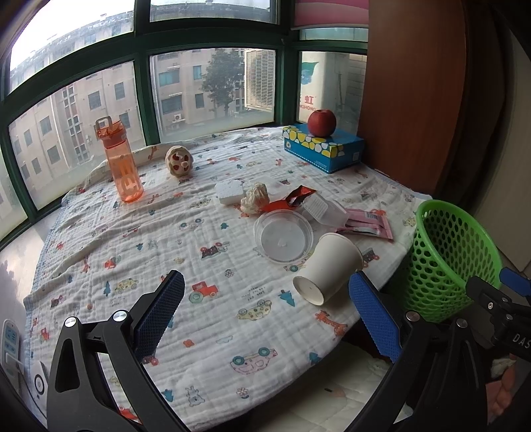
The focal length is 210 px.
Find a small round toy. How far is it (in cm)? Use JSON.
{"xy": [179, 161], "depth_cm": 51.2}
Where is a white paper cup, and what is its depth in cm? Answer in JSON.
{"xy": [336, 257], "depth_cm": 25.0}
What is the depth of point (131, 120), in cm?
55.1
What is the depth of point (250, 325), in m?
0.235
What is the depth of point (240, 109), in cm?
81.2
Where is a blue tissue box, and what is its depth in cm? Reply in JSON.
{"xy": [336, 152], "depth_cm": 50.8}
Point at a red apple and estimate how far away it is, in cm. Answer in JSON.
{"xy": [321, 120], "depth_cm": 51.7}
